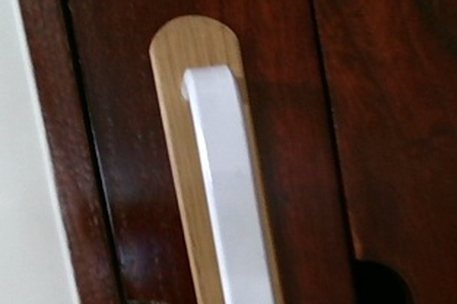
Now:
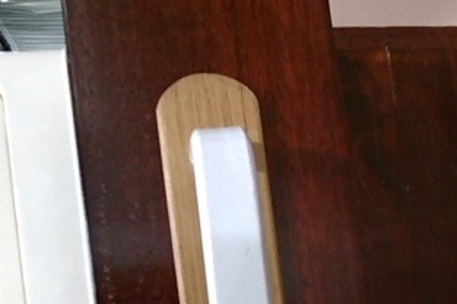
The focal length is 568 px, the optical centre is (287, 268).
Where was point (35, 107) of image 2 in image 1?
out of view
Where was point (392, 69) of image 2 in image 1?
out of view
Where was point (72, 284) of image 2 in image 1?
[29, 195]
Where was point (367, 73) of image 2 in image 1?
out of view
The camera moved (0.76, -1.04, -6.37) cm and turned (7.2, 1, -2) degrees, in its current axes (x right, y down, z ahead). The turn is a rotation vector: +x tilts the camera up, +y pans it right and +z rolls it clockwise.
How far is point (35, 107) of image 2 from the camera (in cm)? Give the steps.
In image 1: out of view, so can't triangulate
Depth by eye ≈ 24.5 cm
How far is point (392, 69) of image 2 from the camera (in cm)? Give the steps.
In image 1: out of view, so can't triangulate
Depth by eye ≈ 27.4 cm
